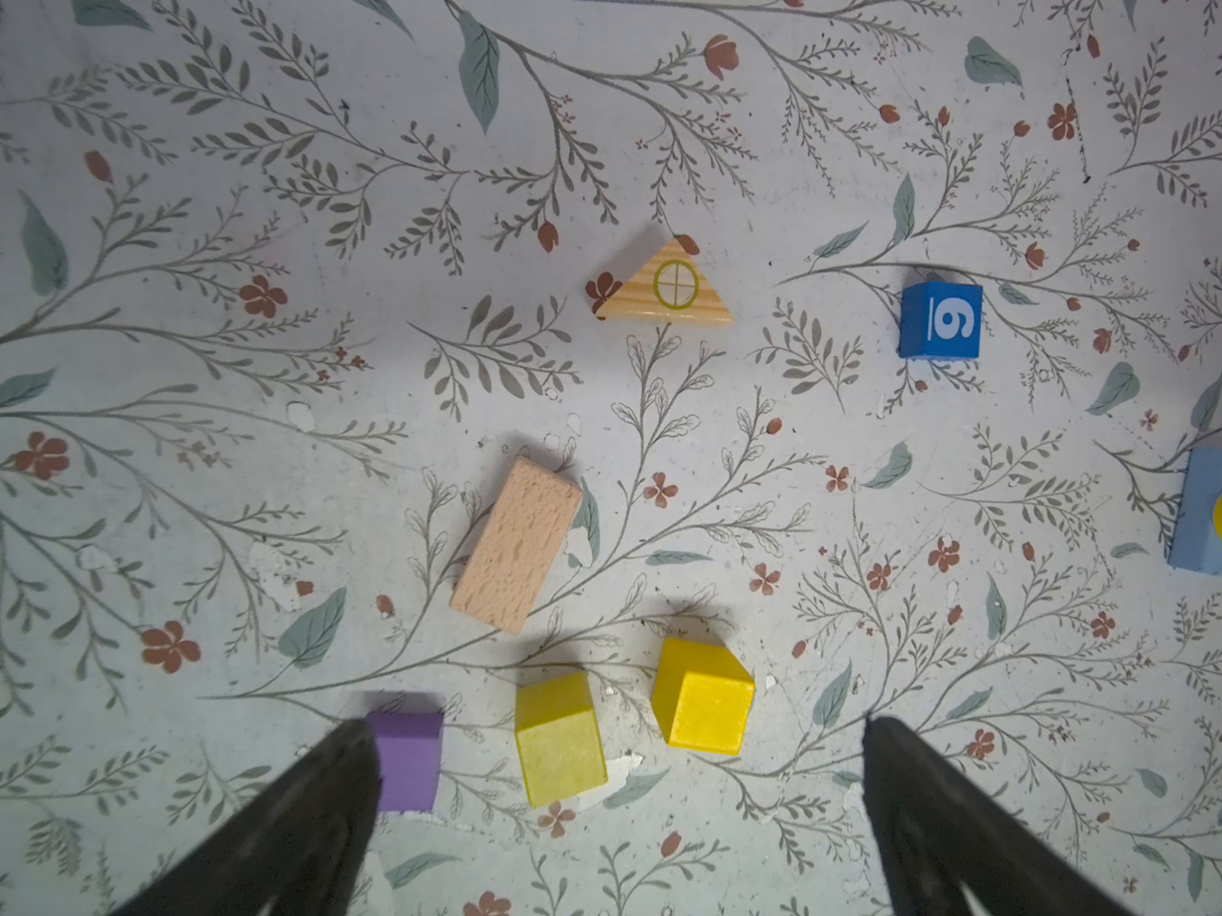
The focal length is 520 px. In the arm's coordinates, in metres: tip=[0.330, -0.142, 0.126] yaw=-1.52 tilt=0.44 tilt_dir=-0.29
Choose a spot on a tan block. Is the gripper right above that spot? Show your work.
Tan block: at (517, 544)
Going straight down, the gripper lands at: (575, 565)
Error right in the image ≈ -0.023 m
Error up in the image ≈ 0.013 m
Image right, in the arm's axes = (cos(yaw), sin(yaw)) = (cos(-1.52), sin(-1.52)) = (0.051, -0.999)
Image up, in the arm's axes = (-sin(yaw), cos(yaw)) = (0.999, 0.051)
Move = error right × image right + error up × image up = -0.023 × (0.051, -0.999) + 0.013 × (0.999, 0.051) = (0.012, 0.024) m
Goal = tip + move = (0.330, -0.142) + (0.012, 0.024) = (0.342, -0.118) m
Length of the move = √(0.012² + 0.024²) = 0.027 m
Lined up (within 0.02 m)? 0.027 ≥ 0.02, so no
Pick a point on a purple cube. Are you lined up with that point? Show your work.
Purple cube: at (410, 760)
Going straight down, the gripper lands at: (575, 565)
Error right in the image ≈ -0.063 m
Error up in the image ≈ -0.063 m
Image right, in the arm's axes = (cos(yaw), sin(yaw)) = (cos(-1.52), sin(-1.52)) = (0.051, -0.999)
Image up, in the arm's axes = (-sin(yaw), cos(yaw)) = (0.999, 0.051)
Move = error right × image right + error up × image up = -0.063 × (0.051, -0.999) + (-0.063) × (0.999, 0.051) = (-0.066, 0.060) m
Goal = tip + move = (0.330, -0.142) + (-0.066, 0.060) = (0.264, -0.082) m
Length of the move = √((-0.066)² + 0.060²) = 0.089 m
Lined up (within 0.02 m)? 0.089 ≥ 0.02, so no
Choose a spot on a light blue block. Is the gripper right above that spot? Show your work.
Light blue block: at (1202, 513)
Going straight down, the gripper lands at: (575, 565)
Error right in the image ≈ 0.321 m
Error up in the image ≈ 0.014 m
Image right, in the arm's axes = (cos(yaw), sin(yaw)) = (cos(-1.52), sin(-1.52)) = (0.051, -0.999)
Image up, in the arm's axes = (-sin(yaw), cos(yaw)) = (0.999, 0.051)
Move = error right × image right + error up × image up = 0.321 × (0.051, -0.999) + 0.014 × (0.999, 0.051) = (0.030, -0.320) m
Goal = tip + move = (0.330, -0.142) + (0.030, -0.320) = (0.360, -0.462) m
Length of the move = √(0.030² + (-0.320)²) = 0.321 m
Lined up (within 0.02 m)? 0.321 ≥ 0.02, so no
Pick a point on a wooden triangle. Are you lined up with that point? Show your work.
Wooden triangle: at (666, 284)
Going straight down, the gripper lands at: (575, 565)
Error right in the image ≈ 0.035 m
Error up in the image ≈ 0.108 m
Image right, in the arm's axes = (cos(yaw), sin(yaw)) = (cos(-1.52), sin(-1.52)) = (0.051, -0.999)
Image up, in the arm's axes = (-sin(yaw), cos(yaw)) = (0.999, 0.051)
Move = error right × image right + error up × image up = 0.035 × (0.051, -0.999) + 0.108 × (0.999, 0.051) = (0.110, -0.029) m
Goal = tip + move = (0.330, -0.142) + (0.110, -0.029) = (0.440, -0.171) m
Length of the move = √(0.110² + (-0.029)²) = 0.114 m
Lined up (within 0.02 m)? 0.114 ≥ 0.02, so no
